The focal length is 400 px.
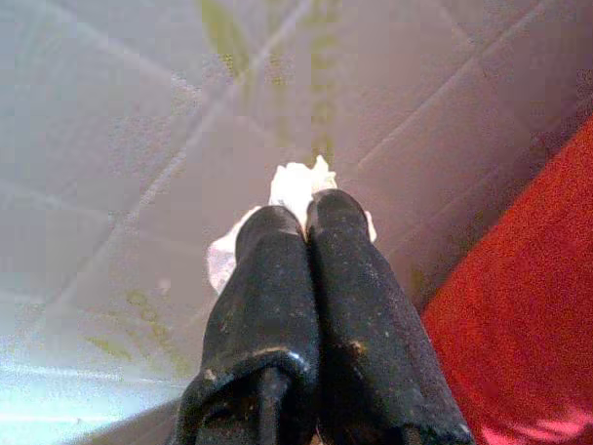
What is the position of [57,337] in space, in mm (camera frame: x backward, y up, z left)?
(-334, -98, 206)

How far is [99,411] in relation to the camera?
0.473m

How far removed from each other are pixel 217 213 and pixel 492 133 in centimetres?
20.1

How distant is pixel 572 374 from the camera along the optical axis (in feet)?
0.717

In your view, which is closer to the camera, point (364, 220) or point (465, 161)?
point (364, 220)

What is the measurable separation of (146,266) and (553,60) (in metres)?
0.308

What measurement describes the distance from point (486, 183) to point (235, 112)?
214 mm

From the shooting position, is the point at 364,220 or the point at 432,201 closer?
the point at 364,220

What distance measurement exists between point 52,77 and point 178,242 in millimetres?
132

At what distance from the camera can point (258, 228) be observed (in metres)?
0.077

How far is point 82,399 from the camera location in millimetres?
437

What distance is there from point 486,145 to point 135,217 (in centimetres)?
25.1

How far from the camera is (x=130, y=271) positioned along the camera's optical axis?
29.1cm

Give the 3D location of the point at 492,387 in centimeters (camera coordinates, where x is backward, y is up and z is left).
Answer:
(-26.9, -11.4, -13.4)

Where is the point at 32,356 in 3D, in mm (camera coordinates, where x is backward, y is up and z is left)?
(-348, -120, 236)

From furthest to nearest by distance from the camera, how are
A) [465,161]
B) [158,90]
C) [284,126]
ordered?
1. [465,161]
2. [284,126]
3. [158,90]

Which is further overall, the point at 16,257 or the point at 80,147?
the point at 16,257

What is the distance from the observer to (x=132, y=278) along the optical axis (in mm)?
297

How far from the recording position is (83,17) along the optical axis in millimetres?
165

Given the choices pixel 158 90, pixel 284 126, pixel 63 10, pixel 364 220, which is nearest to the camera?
pixel 364 220

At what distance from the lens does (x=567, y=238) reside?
189 mm

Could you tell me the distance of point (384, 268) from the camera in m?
0.068

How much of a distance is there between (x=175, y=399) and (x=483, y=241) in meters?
0.423
